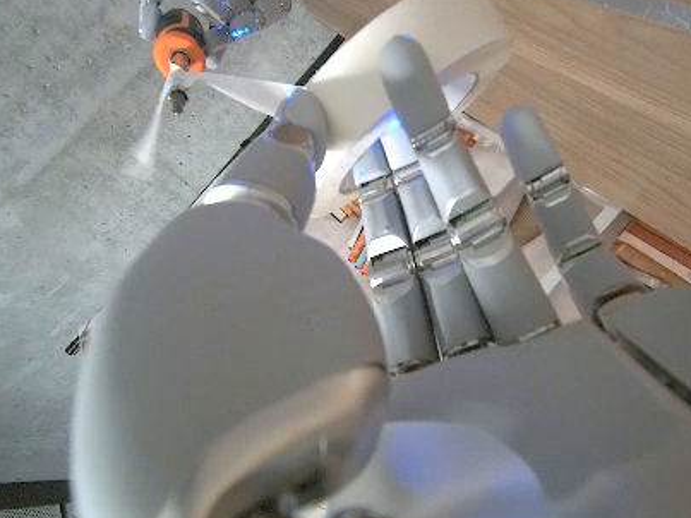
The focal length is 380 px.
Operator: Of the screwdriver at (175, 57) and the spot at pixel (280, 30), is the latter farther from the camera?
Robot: yes
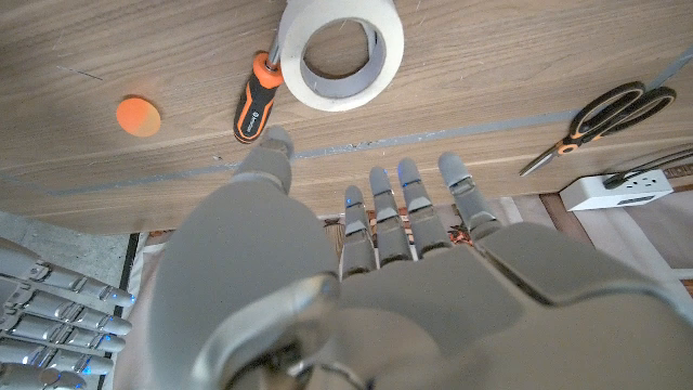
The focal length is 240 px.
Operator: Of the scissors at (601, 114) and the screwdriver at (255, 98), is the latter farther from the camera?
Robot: no
